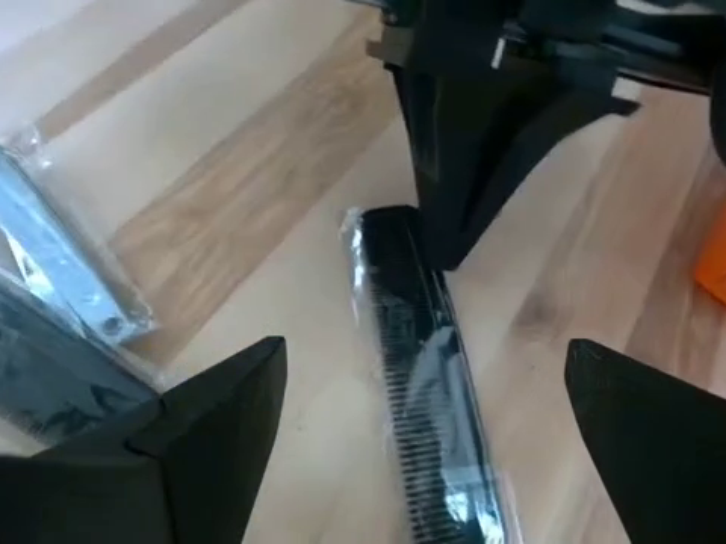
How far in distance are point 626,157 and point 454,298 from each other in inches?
4.83

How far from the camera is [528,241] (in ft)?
0.663

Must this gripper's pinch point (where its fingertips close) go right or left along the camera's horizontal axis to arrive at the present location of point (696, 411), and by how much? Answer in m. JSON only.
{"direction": "right", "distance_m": 0.034}

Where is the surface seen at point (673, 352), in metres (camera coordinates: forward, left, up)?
(0.191, -0.124, -0.032)

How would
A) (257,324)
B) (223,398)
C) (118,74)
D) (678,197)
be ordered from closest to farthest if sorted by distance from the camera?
(223,398) < (257,324) < (118,74) < (678,197)

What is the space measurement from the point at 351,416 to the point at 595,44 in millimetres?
132

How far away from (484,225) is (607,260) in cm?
6.9

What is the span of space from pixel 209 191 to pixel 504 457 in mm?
142

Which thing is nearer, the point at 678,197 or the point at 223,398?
the point at 223,398

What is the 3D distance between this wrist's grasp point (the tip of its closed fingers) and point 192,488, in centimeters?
5.7

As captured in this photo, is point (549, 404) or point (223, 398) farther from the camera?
point (549, 404)

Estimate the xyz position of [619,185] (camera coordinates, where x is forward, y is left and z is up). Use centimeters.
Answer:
(22.4, -11.9, 4.0)

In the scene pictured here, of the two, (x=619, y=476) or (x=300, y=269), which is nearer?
(x=619, y=476)

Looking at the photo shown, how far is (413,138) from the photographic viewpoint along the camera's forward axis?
0.172m

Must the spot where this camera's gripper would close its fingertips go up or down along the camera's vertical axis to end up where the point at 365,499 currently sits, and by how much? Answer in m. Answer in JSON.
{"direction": "down", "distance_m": 0.051}

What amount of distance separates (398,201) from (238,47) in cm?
10.1

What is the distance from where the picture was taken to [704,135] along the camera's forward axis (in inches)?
9.79

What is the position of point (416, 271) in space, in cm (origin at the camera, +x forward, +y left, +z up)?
(18.5, -2.0, 0.0)

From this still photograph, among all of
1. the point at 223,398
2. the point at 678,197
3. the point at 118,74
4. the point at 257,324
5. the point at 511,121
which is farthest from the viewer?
the point at 678,197

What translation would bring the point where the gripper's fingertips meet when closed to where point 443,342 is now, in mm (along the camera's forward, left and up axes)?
(66, -14, -6)

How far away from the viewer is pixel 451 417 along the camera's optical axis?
16.4 centimetres

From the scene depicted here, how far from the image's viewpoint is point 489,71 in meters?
0.136

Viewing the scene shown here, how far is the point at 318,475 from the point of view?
0.152 meters

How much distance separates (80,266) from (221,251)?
0.044m

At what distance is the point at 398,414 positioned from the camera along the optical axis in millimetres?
162

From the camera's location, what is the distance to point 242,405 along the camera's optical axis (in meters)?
0.082

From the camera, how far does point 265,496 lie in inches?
5.79
